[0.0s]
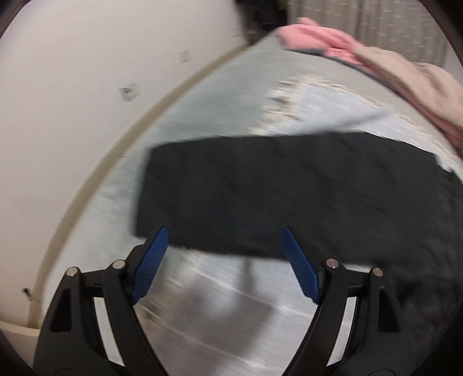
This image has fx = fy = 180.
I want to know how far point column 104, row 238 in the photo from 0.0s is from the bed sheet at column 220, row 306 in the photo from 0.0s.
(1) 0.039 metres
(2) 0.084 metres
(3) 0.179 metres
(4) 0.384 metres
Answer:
(3) 0.179 metres
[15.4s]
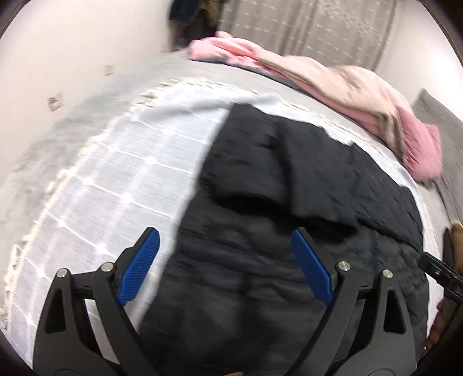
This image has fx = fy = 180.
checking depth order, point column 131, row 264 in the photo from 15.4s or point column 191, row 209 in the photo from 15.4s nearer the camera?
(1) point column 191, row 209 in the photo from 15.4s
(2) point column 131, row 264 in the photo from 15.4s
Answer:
(2) point column 131, row 264 in the photo from 15.4s
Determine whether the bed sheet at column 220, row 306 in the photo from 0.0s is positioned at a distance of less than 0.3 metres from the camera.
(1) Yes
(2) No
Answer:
(1) Yes
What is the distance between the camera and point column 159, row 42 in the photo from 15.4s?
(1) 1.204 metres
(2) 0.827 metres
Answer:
(1) 1.204 metres
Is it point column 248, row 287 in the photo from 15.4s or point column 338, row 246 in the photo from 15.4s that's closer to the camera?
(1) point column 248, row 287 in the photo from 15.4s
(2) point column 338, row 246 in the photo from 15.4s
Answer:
(1) point column 248, row 287 in the photo from 15.4s
